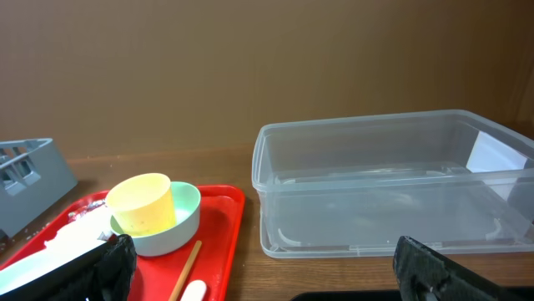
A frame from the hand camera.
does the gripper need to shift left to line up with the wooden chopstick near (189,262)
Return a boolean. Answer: true
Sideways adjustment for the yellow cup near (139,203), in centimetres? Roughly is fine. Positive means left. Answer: +15
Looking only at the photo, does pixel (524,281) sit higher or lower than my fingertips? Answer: lower
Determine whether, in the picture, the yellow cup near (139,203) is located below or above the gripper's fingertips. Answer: above
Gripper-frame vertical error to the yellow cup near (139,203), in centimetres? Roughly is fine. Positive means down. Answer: +12
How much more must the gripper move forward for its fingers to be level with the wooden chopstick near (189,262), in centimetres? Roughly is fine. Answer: 17
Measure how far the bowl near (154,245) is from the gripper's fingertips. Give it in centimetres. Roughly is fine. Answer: 27
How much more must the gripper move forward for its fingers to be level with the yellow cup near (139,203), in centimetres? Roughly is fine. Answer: 20
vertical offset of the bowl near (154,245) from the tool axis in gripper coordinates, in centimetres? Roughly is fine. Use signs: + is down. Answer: +17
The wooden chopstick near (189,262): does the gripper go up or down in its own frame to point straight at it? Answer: down
